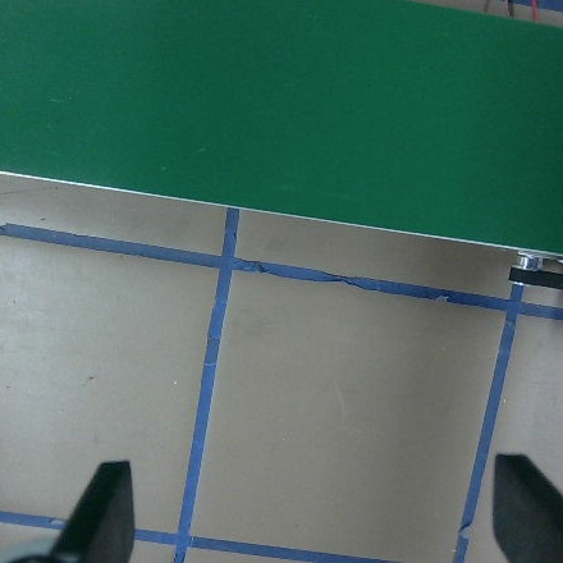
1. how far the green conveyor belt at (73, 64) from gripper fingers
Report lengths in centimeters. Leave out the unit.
32.1
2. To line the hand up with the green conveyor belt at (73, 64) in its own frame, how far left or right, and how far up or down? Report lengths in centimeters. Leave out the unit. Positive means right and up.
[-13.7, 15.6]
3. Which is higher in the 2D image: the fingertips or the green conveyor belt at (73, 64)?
the green conveyor belt at (73, 64)
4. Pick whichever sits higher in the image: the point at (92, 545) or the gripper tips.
the gripper tips
